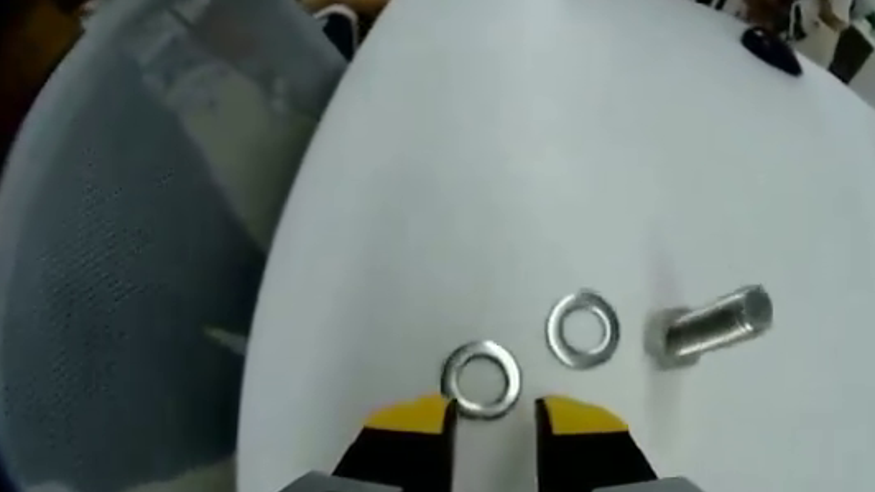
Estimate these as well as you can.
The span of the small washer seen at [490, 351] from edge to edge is 1.4 inches.
